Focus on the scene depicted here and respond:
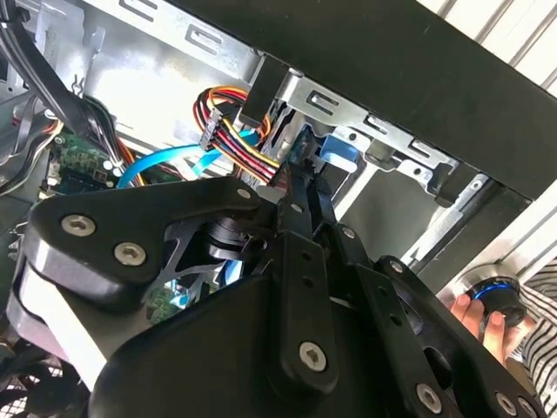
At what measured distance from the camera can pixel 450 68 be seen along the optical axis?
11.8cm

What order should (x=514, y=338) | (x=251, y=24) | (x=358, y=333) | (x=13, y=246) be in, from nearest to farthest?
1. (x=358, y=333)
2. (x=251, y=24)
3. (x=13, y=246)
4. (x=514, y=338)

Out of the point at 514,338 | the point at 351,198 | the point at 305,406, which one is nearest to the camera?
the point at 305,406

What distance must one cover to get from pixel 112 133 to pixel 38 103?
0.046m

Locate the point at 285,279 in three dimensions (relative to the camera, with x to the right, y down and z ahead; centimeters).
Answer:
(0.2, 1.7, 7.9)

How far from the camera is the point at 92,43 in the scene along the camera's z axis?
8.33 inches

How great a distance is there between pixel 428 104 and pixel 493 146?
3.4 cm

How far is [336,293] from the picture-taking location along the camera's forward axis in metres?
0.109

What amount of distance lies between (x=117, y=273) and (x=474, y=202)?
0.485ft

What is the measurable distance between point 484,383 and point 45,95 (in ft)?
0.678

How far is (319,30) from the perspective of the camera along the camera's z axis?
110 mm

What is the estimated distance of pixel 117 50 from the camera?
10.57 inches

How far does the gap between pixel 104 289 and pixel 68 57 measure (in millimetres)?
209

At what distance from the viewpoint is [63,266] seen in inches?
2.54

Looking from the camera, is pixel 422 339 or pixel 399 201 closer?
pixel 422 339

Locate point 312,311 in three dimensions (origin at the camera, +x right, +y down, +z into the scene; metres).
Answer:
(0.008, 0.022, 0.074)

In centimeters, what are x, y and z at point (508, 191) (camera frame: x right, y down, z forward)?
(9.9, -0.7, 14.5)

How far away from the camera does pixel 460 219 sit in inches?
6.17

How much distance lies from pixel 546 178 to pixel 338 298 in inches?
4.23

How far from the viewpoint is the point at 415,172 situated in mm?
156

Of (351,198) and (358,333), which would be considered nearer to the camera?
(358,333)

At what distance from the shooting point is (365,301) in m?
0.089

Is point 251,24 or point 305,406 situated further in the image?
point 251,24
